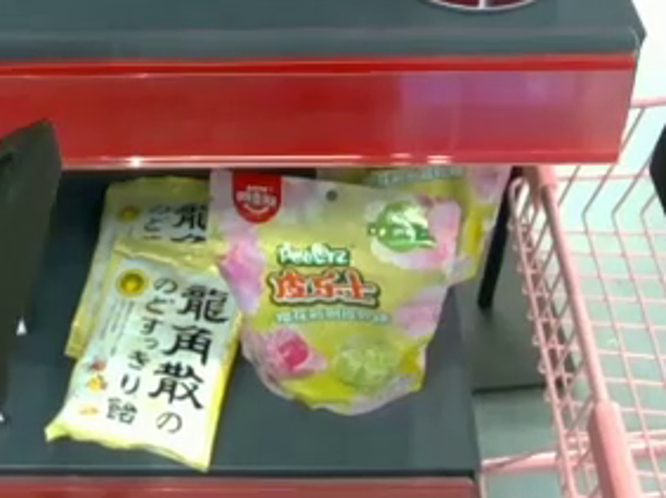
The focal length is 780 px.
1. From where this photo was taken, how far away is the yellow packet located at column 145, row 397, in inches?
around 23.8 inches
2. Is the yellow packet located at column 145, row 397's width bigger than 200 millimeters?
no
